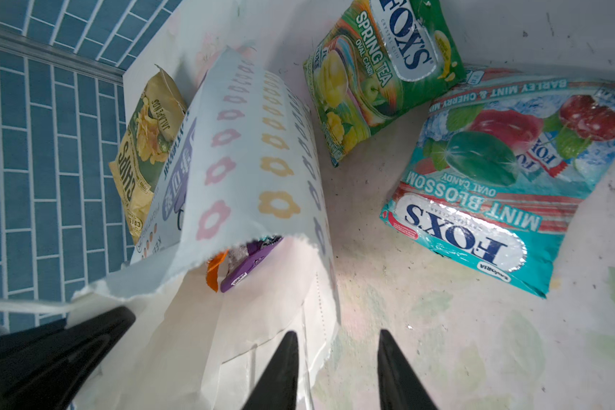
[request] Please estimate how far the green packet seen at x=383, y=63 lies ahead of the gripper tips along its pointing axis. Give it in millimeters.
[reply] approx. 184 millimeters
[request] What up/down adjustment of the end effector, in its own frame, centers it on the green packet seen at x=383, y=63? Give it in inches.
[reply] 3.7 inches up
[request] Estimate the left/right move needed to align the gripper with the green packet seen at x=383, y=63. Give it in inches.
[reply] 1.9 inches right
